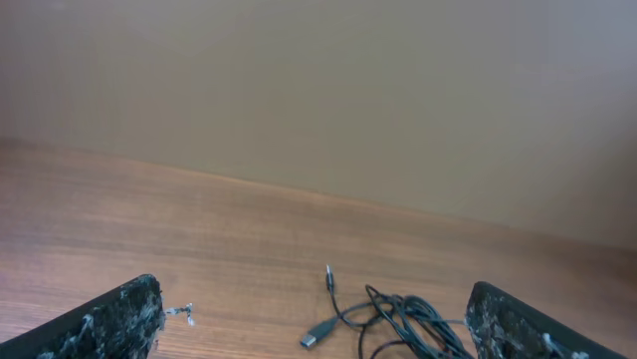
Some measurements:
measured depth of pixel x=76, y=136	57.8 centimetres
pixel x=41, y=99 z distance from camera	54.7 centimetres
pixel x=381, y=39 camera depth	54.0 centimetres
camera range to pixel x=100, y=155	58.3 centimetres
pixel x=299, y=219 camera range	54.5 centimetres
distance camera to pixel x=525, y=198	69.4 centimetres
pixel x=408, y=157 distance from lens	63.5 centimetres
